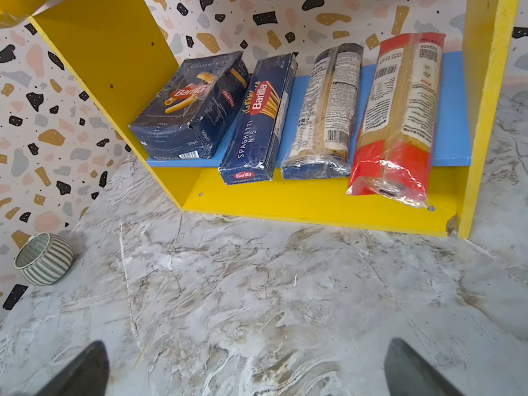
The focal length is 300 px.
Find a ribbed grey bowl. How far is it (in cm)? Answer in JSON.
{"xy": [45, 255], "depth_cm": 61.4}
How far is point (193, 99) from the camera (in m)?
0.50
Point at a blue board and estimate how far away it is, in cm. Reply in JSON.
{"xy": [453, 148], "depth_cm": 32.1}
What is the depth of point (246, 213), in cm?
55.8
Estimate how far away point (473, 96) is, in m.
0.30
